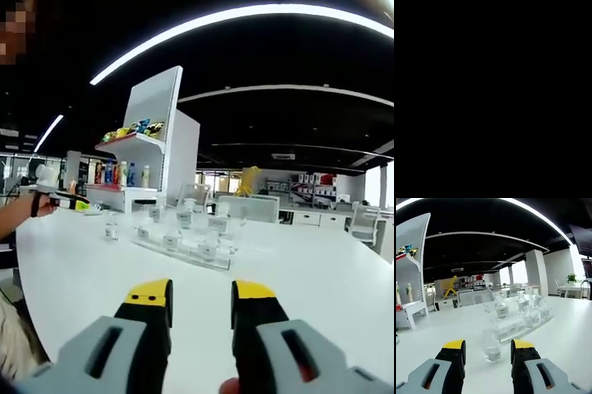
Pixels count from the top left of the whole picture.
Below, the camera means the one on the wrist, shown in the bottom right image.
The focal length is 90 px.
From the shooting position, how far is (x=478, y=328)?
41.6cm

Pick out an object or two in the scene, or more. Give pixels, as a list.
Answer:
- white table (569,337)
- clear stepped reagent rack (521,323)
- small clear glass reagent bottle (491,346)
- white display shelf (402,274)

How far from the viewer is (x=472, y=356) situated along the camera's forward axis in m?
0.220

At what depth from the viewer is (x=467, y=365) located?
179mm

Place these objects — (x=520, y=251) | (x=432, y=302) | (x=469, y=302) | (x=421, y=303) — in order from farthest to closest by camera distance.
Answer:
(x=520, y=251)
(x=432, y=302)
(x=469, y=302)
(x=421, y=303)

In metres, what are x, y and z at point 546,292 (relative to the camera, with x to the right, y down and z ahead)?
(2.775, -0.191, 4.159)

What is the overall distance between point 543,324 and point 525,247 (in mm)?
4521

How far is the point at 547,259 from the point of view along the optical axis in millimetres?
4348

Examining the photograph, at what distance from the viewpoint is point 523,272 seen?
5.049 m

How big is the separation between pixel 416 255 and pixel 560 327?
4.073 feet

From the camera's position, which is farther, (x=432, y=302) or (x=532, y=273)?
(x=532, y=273)

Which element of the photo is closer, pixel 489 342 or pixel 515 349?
pixel 515 349

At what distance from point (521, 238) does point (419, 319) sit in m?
3.968

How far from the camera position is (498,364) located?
186 millimetres

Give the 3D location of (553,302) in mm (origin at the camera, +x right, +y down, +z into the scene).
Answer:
(517, 59, 656)

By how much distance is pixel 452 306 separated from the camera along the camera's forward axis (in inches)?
84.50

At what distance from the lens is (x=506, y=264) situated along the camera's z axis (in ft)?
17.429

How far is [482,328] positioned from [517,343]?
1.166ft
